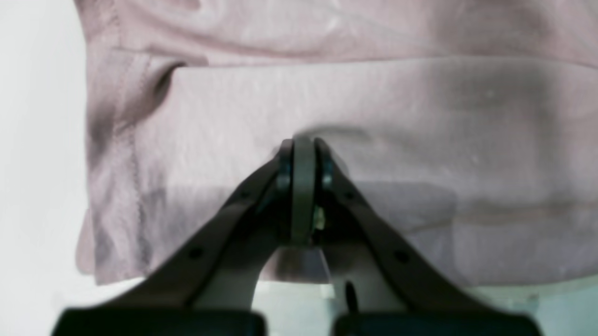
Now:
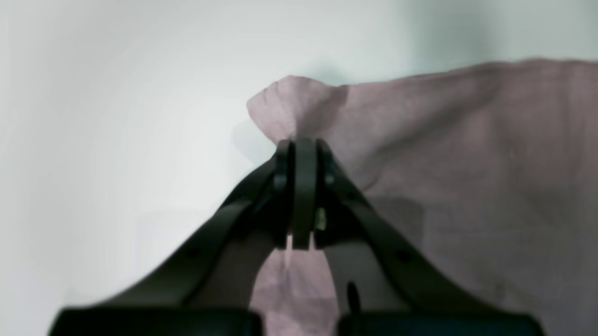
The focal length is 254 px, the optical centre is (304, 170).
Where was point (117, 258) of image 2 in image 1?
out of view
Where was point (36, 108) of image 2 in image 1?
out of view
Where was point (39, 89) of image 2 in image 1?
out of view
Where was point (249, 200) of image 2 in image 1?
on the gripper
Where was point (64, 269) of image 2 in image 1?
out of view
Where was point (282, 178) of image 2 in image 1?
on the gripper
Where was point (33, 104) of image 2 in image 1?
out of view
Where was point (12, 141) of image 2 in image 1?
out of view
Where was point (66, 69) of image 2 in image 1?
out of view
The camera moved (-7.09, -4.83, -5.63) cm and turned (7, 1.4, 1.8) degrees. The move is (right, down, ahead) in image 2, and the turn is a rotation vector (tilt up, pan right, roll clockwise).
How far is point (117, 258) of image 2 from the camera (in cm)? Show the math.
Match in image 1: out of view, so can't triangulate
Estimated depth ≈ 16.1 cm
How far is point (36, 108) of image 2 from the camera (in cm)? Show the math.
Match in image 1: out of view, so can't triangulate
Estimated depth ≈ 16.8 cm
